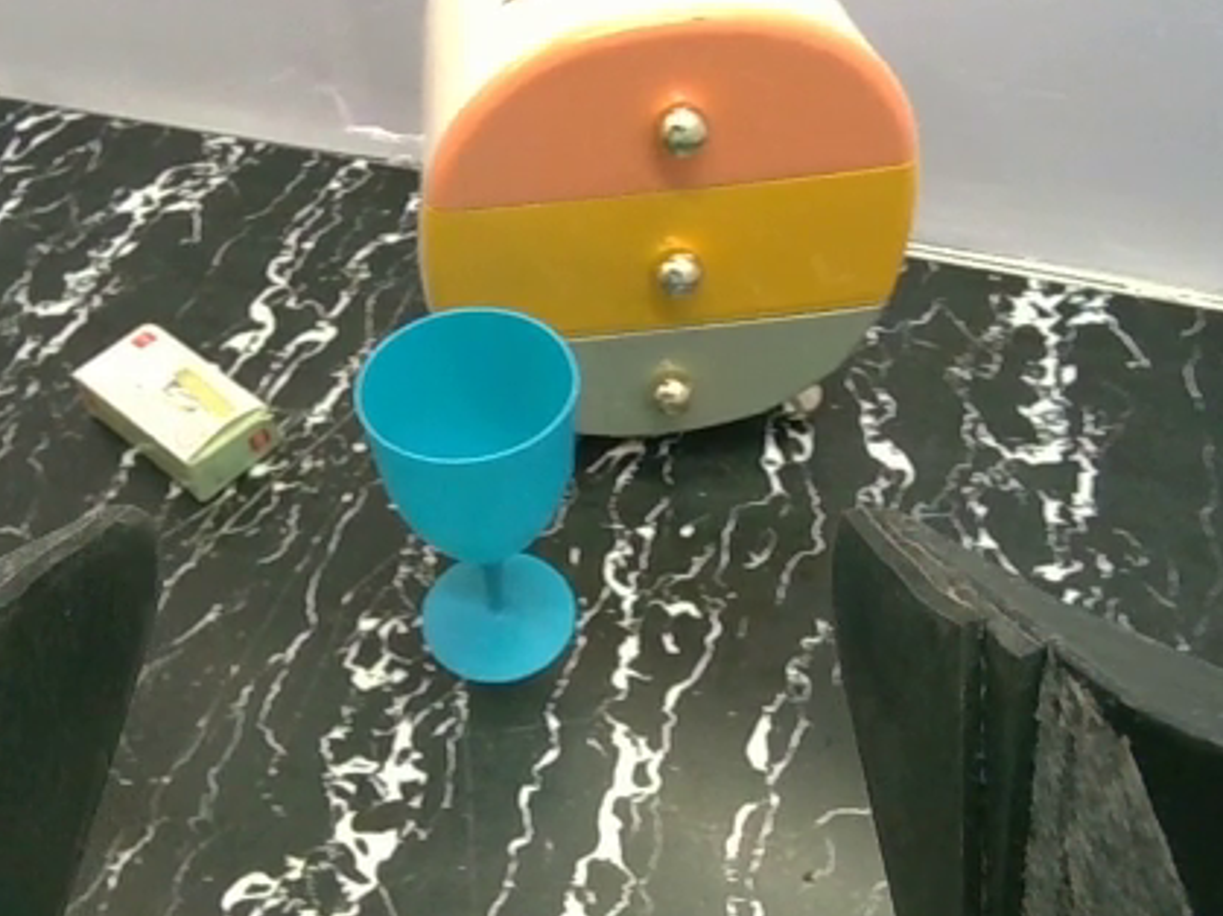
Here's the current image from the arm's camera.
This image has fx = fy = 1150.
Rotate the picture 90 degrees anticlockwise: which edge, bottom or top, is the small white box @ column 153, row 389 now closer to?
bottom
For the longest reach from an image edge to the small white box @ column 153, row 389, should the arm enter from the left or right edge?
right
